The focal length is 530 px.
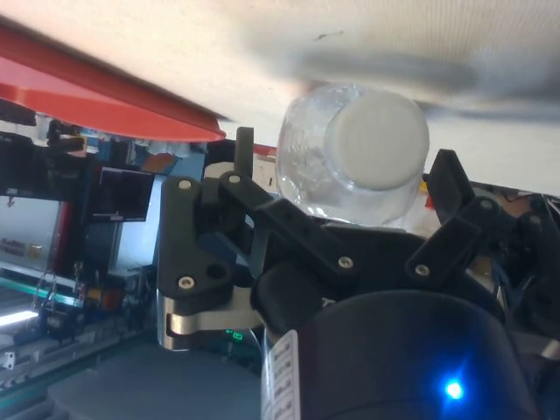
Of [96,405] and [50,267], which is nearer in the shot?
[96,405]

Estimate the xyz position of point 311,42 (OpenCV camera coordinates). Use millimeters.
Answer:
(10, -59, 178)

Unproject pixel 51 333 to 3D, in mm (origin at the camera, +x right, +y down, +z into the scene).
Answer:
(-1600, 794, 3726)

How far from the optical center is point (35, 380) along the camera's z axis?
131.30 inches

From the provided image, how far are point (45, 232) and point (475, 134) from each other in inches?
197.15

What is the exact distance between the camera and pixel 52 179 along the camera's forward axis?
102.51 inches

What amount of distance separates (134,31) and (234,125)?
0.32 meters

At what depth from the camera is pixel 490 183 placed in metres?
0.67

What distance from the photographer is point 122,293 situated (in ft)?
14.73

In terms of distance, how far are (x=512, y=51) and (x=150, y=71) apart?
20.9cm

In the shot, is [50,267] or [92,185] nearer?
[92,185]

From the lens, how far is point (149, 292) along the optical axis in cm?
476.6

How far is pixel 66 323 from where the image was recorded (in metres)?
3.75

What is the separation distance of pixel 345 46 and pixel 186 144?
6.817 feet

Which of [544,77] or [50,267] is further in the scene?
[50,267]

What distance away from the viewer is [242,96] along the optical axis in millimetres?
329

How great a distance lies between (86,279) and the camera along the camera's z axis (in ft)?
14.93
